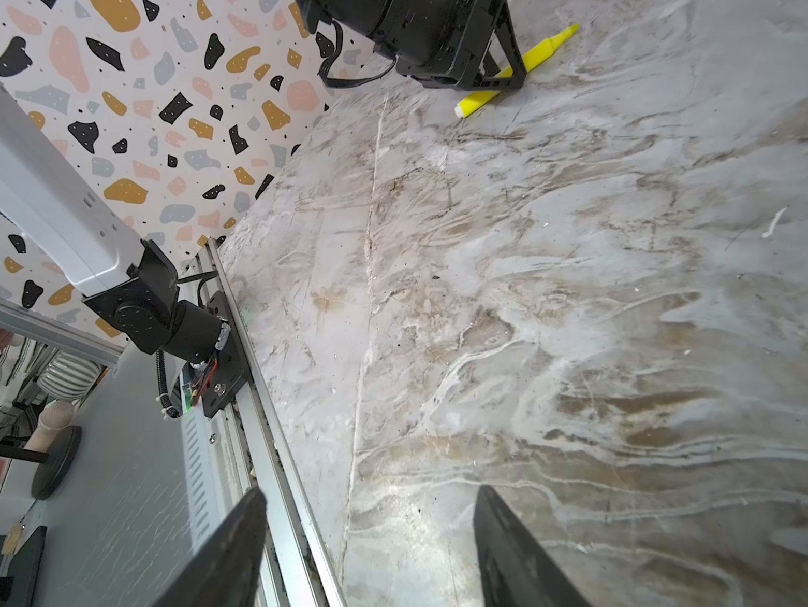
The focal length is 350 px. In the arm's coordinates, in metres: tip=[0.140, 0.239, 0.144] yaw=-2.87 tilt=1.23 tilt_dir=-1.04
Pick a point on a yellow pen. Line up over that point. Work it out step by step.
Yellow pen: at (544, 48)
Going straight down, the gripper lands at: (515, 551)
Error right in the picture: about 0.133 m
Error up in the picture: about 0.359 m
Picture right, in the arm's axes = (cos(yaw), sin(yaw)) = (cos(-2.87), sin(-2.87)) = (-0.963, -0.268)
Picture up, in the arm's axes = (-sin(yaw), cos(yaw)) = (0.268, -0.963)
Move = error right * picture right + error up * picture up = 0.133 * (-0.963, -0.268) + 0.359 * (0.268, -0.963) = (-0.032, -0.381) m
New position = tip + move = (0.140, 0.239) + (-0.032, -0.381) = (0.108, -0.142) m
Length of the move = sqrt((-0.032)^2 + (-0.381)^2) = 0.382 m
Lined up already (within 0.02 m)? 0.382 >= 0.02, so no
